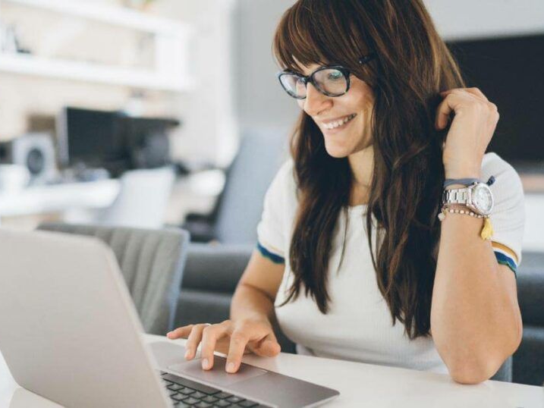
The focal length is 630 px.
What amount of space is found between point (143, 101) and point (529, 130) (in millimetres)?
2938

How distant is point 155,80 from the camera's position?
183 inches

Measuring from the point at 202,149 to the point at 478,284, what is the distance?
4.43 m

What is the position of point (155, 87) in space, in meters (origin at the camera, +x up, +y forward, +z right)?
(0.90, 4.81, -0.89)

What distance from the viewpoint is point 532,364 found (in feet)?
5.06

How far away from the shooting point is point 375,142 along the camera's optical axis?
3.72 feet

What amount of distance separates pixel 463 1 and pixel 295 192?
398 centimetres

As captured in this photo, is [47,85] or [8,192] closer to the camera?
[8,192]

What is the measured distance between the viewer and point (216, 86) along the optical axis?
5137 mm

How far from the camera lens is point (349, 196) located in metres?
1.24

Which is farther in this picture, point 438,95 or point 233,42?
point 233,42

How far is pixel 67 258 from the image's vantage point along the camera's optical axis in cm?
54

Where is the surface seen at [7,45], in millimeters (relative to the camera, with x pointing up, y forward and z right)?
(907, 3537, -1506)

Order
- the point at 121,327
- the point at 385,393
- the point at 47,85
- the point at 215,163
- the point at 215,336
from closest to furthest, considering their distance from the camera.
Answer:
the point at 121,327 < the point at 385,393 < the point at 215,336 < the point at 47,85 < the point at 215,163

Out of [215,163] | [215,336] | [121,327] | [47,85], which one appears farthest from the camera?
[215,163]

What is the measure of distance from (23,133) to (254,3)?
2.31m

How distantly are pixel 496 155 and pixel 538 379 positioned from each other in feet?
2.27

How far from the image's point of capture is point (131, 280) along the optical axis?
1.39 m

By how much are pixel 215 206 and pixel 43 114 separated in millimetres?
1479

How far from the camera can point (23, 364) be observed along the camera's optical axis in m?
0.73

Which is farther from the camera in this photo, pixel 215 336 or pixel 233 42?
pixel 233 42

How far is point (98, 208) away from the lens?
3.83 meters

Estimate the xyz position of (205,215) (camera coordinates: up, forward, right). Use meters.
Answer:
(-0.08, 4.03, -0.42)
